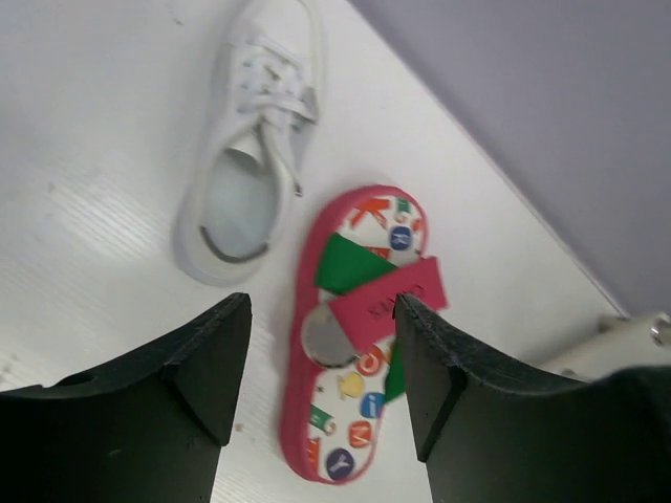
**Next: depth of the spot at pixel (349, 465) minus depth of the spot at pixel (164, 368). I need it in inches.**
around 10 inches

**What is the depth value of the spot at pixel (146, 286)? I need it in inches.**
around 12 inches

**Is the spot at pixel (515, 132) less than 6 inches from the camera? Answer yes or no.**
no

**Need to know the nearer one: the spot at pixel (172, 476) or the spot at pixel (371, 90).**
the spot at pixel (172, 476)

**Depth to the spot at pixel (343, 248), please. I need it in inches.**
around 13 inches

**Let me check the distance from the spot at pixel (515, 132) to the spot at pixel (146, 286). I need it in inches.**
around 14 inches

